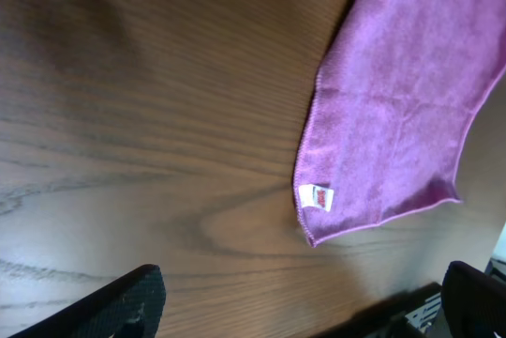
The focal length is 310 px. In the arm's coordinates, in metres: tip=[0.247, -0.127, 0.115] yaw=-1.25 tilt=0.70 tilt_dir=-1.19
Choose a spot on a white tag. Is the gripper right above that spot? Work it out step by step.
White tag: at (315, 195)
Spot straight below the gripper: (162, 159)
Gap right in the picture ≈ 0.118 m
Gap up in the picture ≈ -0.060 m
Picture right, in the arm's axes = (cos(yaw), sin(yaw)) = (cos(-1.25), sin(-1.25)) = (0.315, -0.949)
Picture up, in the arm's axes = (-sin(yaw), cos(yaw)) = (0.949, 0.315)
Move = gap right · picture right + gap up · picture up = 0.118 · (0.315, -0.949) + (-0.060) · (0.949, 0.315) = (-0.020, -0.131) m
New position = tip + move = (0.247, -0.127) + (-0.020, -0.131) = (0.227, -0.258) m
Distance to move = √((-0.020)² + (-0.131)²) = 0.133 m
Lined up (within 0.02 m)? 0.133 ≥ 0.02, so no
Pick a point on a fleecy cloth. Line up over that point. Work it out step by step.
Fleecy cloth: at (419, 57)
Spot straight below the gripper: (162, 159)
Gap right in the picture ≈ 0.267 m
Gap up in the picture ≈ 0.049 m
Picture right, in the arm's axes = (cos(yaw), sin(yaw)) = (cos(-1.25), sin(-1.25)) = (0.315, -0.949)
Picture up, in the arm's axes = (-sin(yaw), cos(yaw)) = (0.949, 0.315)
Move = gap right · picture right + gap up · picture up = 0.267 · (0.315, -0.949) + 0.049 · (0.949, 0.315) = (0.131, -0.238) m
New position = tip + move = (0.247, -0.127) + (0.131, -0.238) = (0.378, -0.365) m
Distance to move = √(0.131² + (-0.238)²) = 0.272 m
Lined up before the move (within 0.02 m)? 0.272 ≥ 0.02, so no
